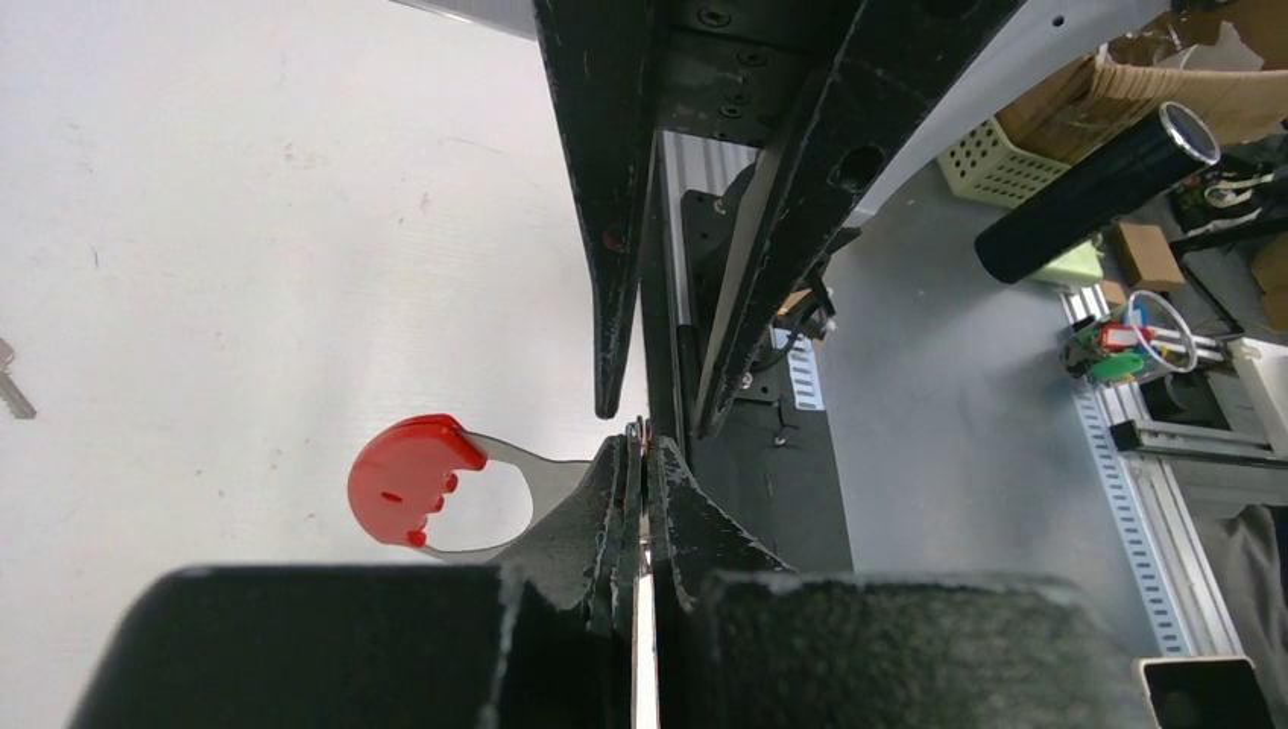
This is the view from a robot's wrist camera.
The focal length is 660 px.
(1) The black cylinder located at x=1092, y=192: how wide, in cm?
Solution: 6.7 centimetres.
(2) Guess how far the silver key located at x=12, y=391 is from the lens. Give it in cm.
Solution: 33.9 centimetres.
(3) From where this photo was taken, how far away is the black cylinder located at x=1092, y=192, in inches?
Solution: 24.9 inches.
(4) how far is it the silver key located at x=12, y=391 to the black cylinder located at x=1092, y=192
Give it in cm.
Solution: 83.6 centimetres.
